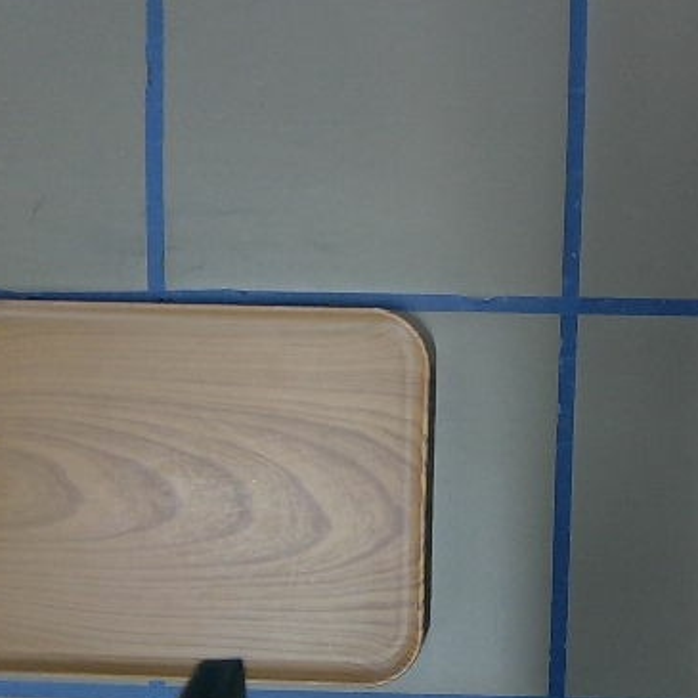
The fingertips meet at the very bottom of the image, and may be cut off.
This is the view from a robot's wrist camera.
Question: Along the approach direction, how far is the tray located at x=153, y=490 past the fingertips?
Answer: Close to 36 centimeters.

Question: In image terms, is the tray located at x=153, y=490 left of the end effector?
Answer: yes

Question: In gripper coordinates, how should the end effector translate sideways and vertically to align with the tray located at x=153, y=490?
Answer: Move the gripper 19 centimeters to the left and 6 centimeters down.

